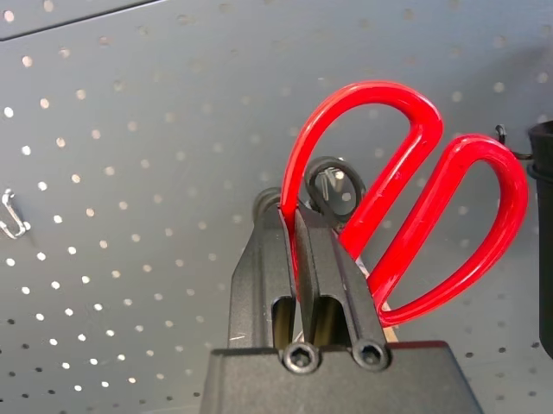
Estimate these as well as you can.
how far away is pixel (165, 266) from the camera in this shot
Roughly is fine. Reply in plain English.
The z-distance from the camera to pixel (165, 266) is 10 inches.
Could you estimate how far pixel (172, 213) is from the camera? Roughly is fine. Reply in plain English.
The depth of pixel (172, 213) is 9 inches.
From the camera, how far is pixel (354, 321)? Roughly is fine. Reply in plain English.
The camera is separated from pixel (354, 321) by 3 inches.
